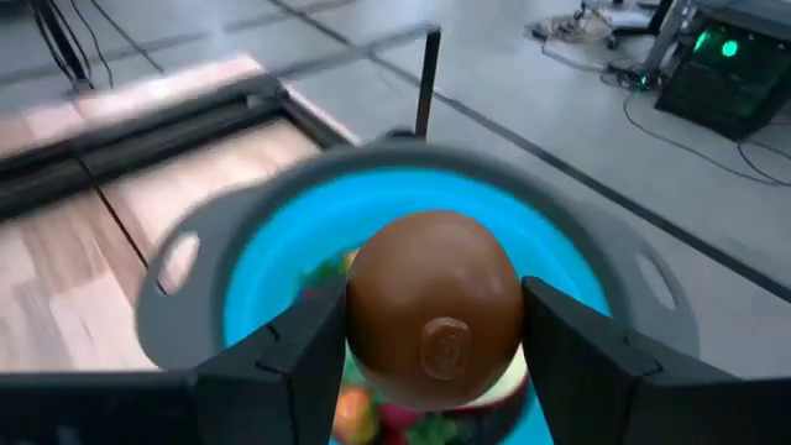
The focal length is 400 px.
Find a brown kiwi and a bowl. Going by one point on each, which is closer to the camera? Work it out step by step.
Brown kiwi: at (431, 308), depth ≈ 8.9 cm
Bowl: at (247, 267), depth ≈ 19.9 cm
Comparison: 8.9 < 19.9
Answer: brown kiwi
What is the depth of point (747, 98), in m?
2.06
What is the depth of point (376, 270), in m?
0.10
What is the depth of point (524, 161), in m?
1.86
